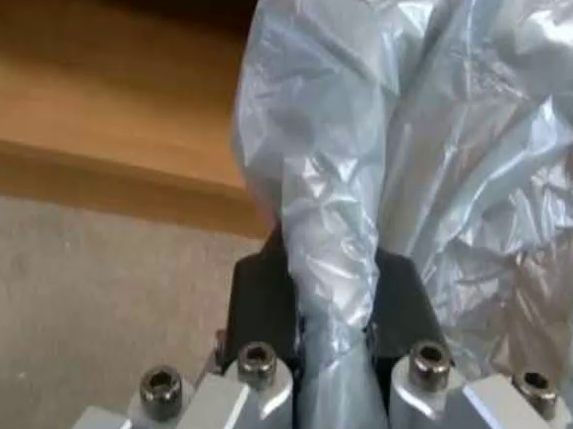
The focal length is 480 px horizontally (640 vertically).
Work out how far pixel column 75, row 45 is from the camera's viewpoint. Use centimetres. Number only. 48.4
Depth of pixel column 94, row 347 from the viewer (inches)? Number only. 15.7
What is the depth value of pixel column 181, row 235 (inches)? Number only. 19.2
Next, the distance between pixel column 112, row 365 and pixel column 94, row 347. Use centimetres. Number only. 2.0
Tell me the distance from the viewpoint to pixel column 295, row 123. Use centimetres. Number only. 11.0
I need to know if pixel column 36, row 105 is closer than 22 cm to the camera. No.
